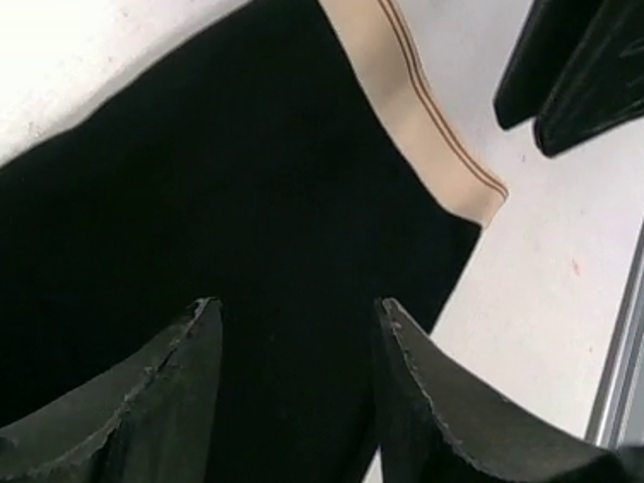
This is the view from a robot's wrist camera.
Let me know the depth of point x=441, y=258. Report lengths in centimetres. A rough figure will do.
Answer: 31 cm
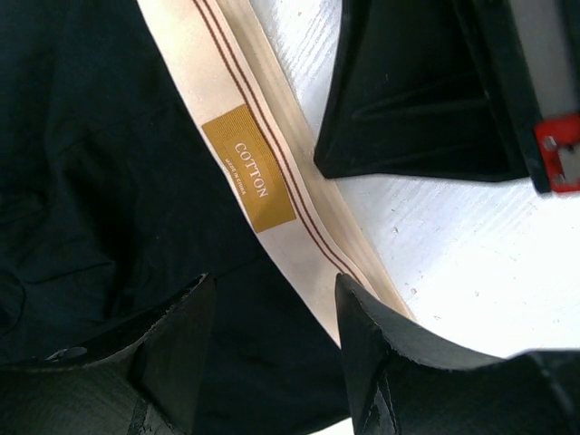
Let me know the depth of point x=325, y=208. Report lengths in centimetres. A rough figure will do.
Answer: 17 cm
